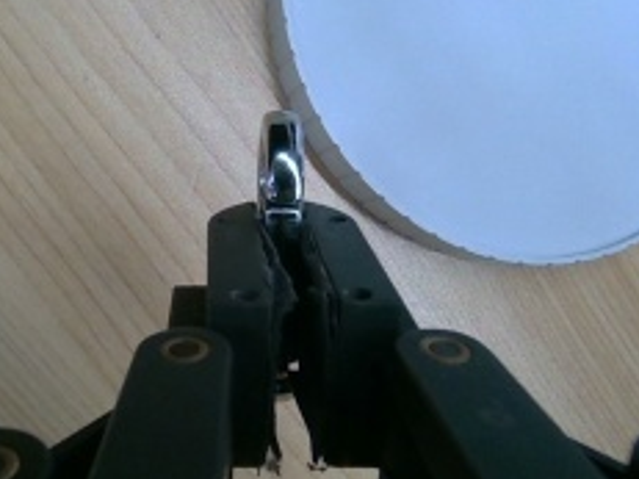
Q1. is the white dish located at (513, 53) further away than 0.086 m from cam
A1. Yes.

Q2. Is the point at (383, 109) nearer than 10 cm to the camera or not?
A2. No.

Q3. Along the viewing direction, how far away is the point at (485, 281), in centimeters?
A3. Estimated at 21.0 cm.

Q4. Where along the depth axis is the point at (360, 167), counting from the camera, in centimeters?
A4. Around 18.2 cm.

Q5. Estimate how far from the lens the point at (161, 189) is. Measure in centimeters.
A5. Around 17.5 cm.

